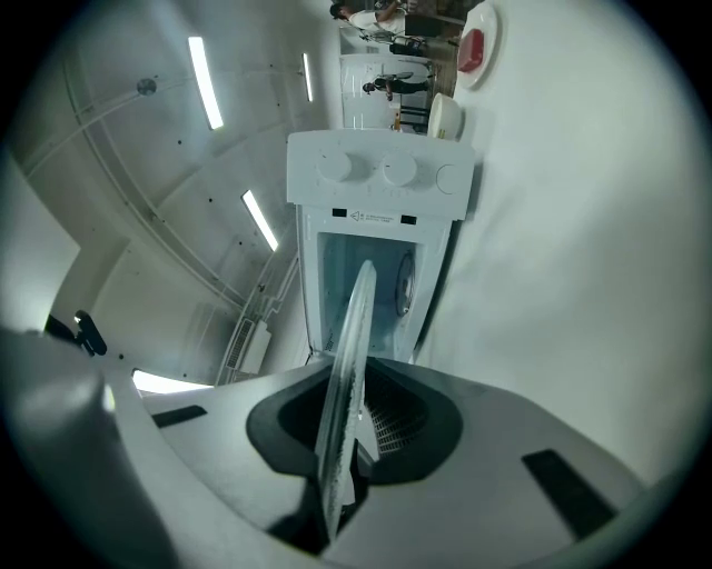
Input: How far does the camera sit from the point at [300, 308] (millimeters)? Answer in a sentence.
Output: Seen from the camera, the point at [300, 308] lies at a depth of 3508 millimeters.
Input: Estimate the camera's range to the point at [475, 186]. Answer in millimeters. Answer in a sentence.
Output: From where the picture was taken, the point at [475, 186] is about 183 millimeters away.
Input: Roughly how far is the point at [300, 308] from the point at [335, 303] in the actual scene (millimeters)? Answer in a sentence.
Output: The actual distance between the point at [300, 308] and the point at [335, 303] is close to 3278 millimeters.
Input: What is the true 3D distance from the point at [498, 320] to the point at [391, 377] (millimeters)? Answer in a sentence.
Output: The point at [391, 377] lies at a distance from the point at [498, 320] of about 130 millimeters.
Input: Which would the camera see as farther away: the point at [249, 342] or the point at [391, 377]? Answer in a sentence.
Output: In this photo, of the point at [249, 342] and the point at [391, 377], the more distant one is the point at [249, 342].
Input: How far away does the point at [274, 246] sit from the point where this was shot (millimeters)? Answer in a sentence.
Output: The point at [274, 246] appears at a camera distance of 2910 millimeters.
Input: Compare the point at [335, 303] with the point at [498, 320]: which one is closer to the camera? Answer in a sentence.
Output: Comparing the point at [335, 303] with the point at [498, 320], the nearer to the camera is the point at [498, 320].
Input: How far apart, point to point, are the point at [475, 186] and the point at [274, 246] (millimeters)? Answer in a sentence.
Output: The vector from the point at [475, 186] to the point at [274, 246] has a length of 3262 millimeters.
